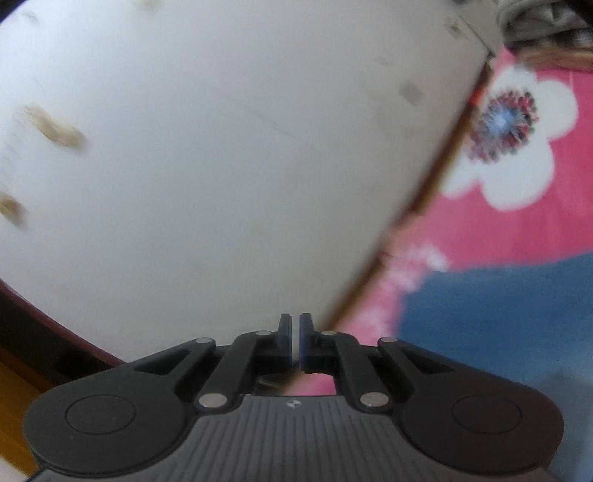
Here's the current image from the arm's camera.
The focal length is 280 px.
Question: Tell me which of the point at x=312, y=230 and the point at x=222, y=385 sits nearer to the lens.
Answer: The point at x=222, y=385.

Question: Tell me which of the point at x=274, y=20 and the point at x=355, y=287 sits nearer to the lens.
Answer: The point at x=274, y=20.

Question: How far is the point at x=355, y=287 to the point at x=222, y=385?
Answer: About 113 cm.

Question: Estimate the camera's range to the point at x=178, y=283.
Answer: About 98 cm.

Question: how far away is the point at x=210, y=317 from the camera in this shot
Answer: About 106 cm.

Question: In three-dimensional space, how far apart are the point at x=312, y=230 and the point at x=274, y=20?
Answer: About 82 cm.

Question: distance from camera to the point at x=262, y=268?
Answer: About 104 cm.

